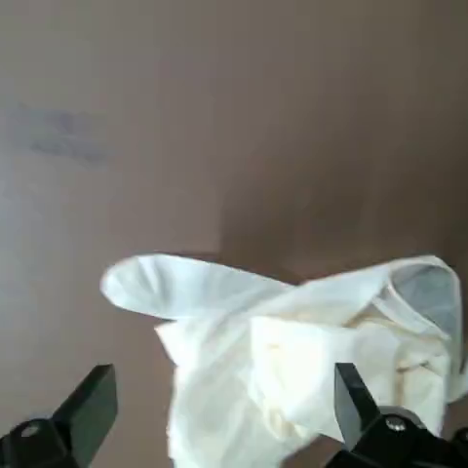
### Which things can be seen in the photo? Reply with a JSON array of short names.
["crumpled white cloth-like item", "brown surface", "black gripper fingers"]

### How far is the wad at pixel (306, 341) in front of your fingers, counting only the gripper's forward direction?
Roughly 1.5 centimeters

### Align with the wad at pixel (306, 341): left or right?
Right

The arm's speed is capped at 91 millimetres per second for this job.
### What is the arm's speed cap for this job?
The arm's speed is capped at 91 millimetres per second.

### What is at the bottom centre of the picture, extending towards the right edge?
It is a crumpled, thin, white item that looks like cloth or a similar soft material.

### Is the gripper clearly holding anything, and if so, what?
No, the gripper's fingers are open and nothing is clearly held between them.

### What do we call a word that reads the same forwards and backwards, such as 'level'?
It is called a palindrome.

